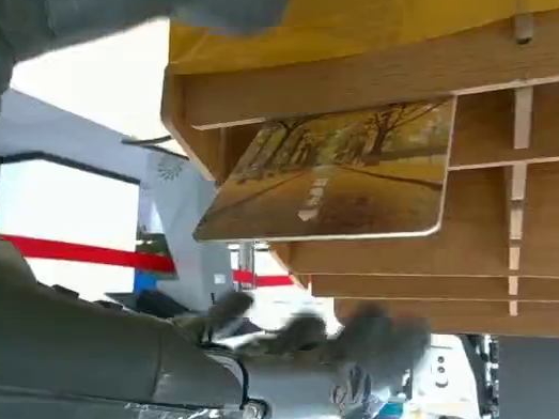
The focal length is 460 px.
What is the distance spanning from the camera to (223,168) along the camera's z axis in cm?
17.1

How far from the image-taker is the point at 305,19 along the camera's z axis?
12.9cm

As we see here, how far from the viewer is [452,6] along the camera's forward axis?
0.370 feet

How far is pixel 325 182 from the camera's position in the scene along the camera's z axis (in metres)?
0.102

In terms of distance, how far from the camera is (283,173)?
0.111 meters

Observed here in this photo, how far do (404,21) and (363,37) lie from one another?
1.1 cm

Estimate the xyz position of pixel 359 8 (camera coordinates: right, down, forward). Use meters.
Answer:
(0.022, -0.054, 0.124)

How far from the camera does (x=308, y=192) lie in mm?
101

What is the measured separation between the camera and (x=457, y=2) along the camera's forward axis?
0.368 feet

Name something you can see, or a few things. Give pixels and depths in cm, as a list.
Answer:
- card (330,172): 10.4 cm

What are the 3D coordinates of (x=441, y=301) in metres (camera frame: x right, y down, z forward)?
(0.085, 0.048, 0.235)

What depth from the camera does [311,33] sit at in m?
0.128

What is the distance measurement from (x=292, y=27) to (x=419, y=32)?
0.035 m

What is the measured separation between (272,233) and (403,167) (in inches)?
1.21
